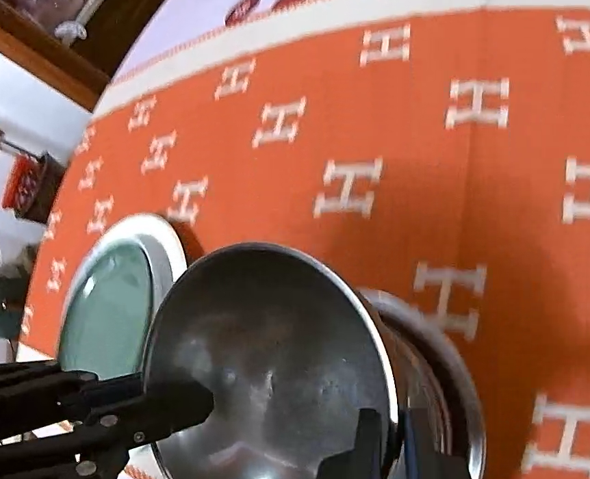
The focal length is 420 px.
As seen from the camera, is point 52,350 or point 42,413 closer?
point 42,413

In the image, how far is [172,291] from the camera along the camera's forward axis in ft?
0.540

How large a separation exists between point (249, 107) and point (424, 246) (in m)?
0.237

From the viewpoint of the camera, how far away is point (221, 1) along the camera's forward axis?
0.568m

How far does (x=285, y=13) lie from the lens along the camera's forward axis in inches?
17.73

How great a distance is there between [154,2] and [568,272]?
5.906 ft

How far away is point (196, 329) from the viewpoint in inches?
6.70

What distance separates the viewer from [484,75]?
27.5 cm

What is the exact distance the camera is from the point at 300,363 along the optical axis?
0.162 metres

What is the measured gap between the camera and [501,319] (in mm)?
208

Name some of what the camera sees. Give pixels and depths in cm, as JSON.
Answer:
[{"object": "held bowl", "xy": [264, 381], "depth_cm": 16.6}]

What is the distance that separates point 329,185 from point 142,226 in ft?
0.640

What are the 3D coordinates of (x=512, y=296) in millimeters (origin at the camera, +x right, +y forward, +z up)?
(120, 209, -30)

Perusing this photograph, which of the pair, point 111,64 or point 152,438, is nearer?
point 152,438

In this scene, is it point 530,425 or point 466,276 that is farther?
point 466,276

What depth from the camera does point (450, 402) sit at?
0.535ft

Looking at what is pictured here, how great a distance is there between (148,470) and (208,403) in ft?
0.713

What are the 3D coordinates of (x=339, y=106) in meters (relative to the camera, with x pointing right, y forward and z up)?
(0.032, 0.335, 0.111)
